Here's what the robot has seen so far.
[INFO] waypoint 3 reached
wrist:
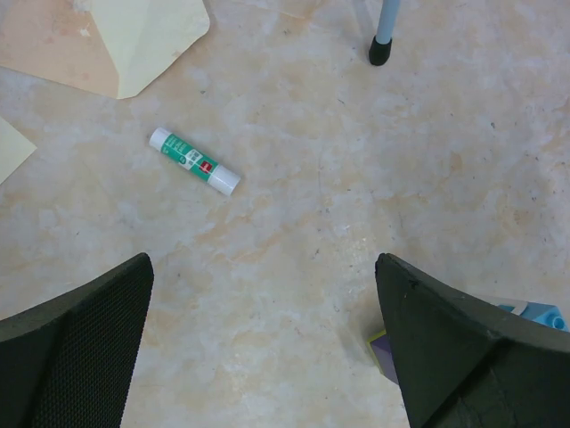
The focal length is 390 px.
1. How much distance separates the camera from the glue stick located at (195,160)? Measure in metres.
0.318 m.
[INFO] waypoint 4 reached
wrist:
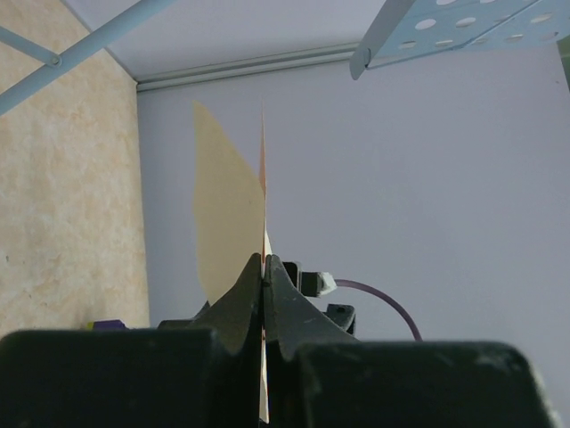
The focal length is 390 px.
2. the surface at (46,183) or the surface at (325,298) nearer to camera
The surface at (46,183).
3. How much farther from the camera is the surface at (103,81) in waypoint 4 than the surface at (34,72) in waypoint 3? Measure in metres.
0.367 m.
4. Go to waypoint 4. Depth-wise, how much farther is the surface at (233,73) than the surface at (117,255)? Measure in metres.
0.215 m.
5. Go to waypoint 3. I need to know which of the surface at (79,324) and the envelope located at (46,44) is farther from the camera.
The envelope located at (46,44).
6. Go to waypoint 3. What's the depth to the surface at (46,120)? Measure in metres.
0.318 m.
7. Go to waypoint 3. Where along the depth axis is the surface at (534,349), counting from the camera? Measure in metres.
0.066 m.
